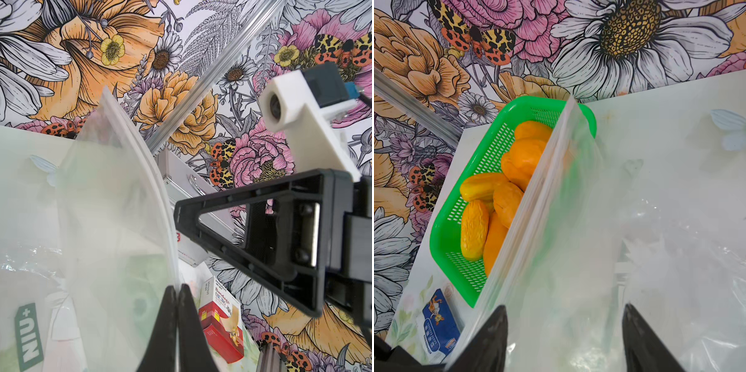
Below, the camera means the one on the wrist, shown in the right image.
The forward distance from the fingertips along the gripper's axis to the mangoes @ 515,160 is 31.3 cm.
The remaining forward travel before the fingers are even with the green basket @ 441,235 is 29.4 cm.
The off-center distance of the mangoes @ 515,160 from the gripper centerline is 9.4 cm left.
